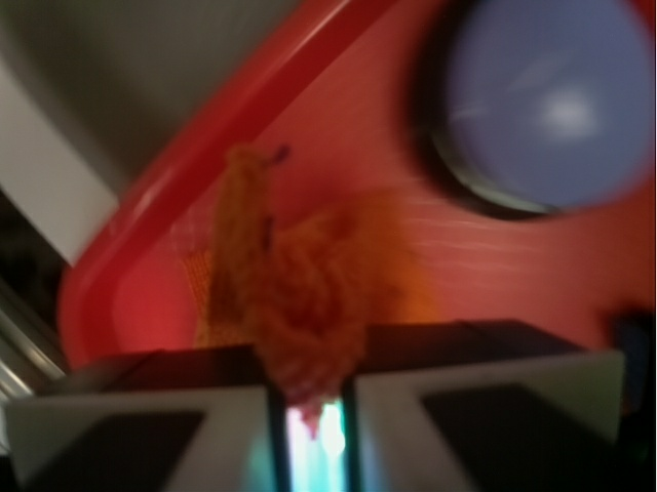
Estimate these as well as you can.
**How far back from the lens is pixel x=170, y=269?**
5.4 inches.

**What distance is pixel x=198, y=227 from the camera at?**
5.1 inches.

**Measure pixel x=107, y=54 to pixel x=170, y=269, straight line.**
3.5 inches.

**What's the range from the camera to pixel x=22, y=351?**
5.8 inches.

